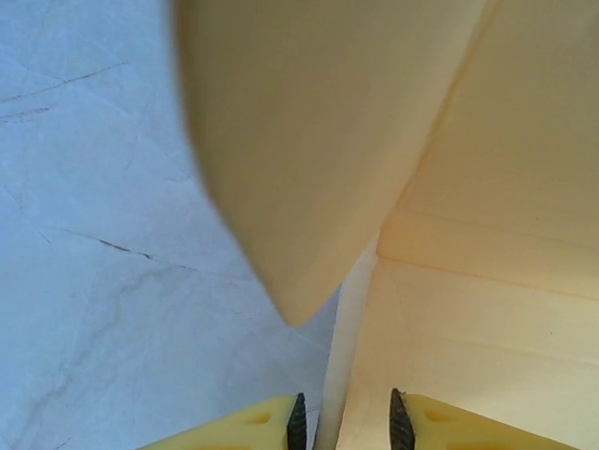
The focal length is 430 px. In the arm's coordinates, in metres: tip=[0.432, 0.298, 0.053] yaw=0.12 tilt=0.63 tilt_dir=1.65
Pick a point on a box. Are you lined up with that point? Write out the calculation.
Box: pixel (541, 212)
Where the gripper would land if it went straight down: (344, 394)
Error right in the picture ≈ 0.064 m
Error up in the picture ≈ 0.055 m
Picture right, in the arm's axes = (cos(yaw), sin(yaw)) = (cos(0.12), sin(0.12)) = (0.993, 0.120)
Picture up, in the arm's axes = (-sin(yaw), cos(yaw)) = (-0.120, 0.993)
Move = error right * picture right + error up * picture up = 0.064 * (0.993, 0.120) + 0.055 * (-0.120, 0.993) = (0.057, 0.062) m
New position = tip + move = (0.432, 0.298) + (0.057, 0.062) = (0.489, 0.360) m
Distance to move = sqrt(0.057^2 + 0.062^2) = 0.084 m
Lined up (within 0.02 m)? 0.084 >= 0.02, so no
